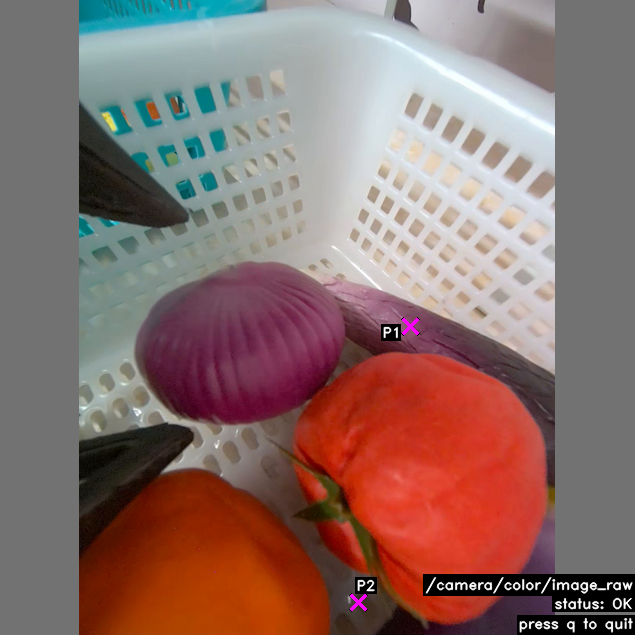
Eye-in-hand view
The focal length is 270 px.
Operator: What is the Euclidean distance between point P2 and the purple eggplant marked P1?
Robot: About 11.4 cm
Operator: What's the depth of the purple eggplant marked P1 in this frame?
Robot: About 12.2 cm
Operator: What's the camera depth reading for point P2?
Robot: About 10.3 cm
